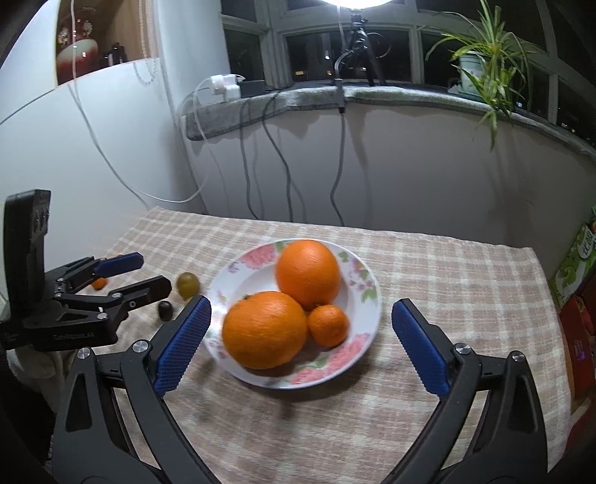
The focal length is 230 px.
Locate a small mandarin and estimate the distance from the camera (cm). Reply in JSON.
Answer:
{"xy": [328, 325], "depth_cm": 17.6}

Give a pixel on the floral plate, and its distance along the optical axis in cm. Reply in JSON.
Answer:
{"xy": [357, 335], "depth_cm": 18.3}

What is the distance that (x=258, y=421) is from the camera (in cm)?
14.5

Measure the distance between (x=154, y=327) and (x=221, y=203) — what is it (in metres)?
0.48

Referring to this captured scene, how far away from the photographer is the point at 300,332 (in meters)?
0.16

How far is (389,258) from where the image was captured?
28.4cm

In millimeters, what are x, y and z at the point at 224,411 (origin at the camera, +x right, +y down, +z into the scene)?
(-68, 158, 152)

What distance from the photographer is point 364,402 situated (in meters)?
0.15

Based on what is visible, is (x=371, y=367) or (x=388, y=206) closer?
(x=371, y=367)

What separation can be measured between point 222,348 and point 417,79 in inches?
49.30

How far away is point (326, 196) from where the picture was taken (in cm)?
53.2

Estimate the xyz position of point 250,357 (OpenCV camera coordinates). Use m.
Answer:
(-0.036, 0.089, 0.147)

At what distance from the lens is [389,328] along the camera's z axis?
206 mm

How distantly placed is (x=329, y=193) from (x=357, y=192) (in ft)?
0.22

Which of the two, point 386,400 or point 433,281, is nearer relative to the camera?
point 386,400

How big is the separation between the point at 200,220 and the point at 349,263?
12.01 inches

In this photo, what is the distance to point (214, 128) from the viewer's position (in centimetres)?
49.7

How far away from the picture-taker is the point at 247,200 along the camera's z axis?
0.62 metres

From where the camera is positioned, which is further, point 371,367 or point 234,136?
point 234,136
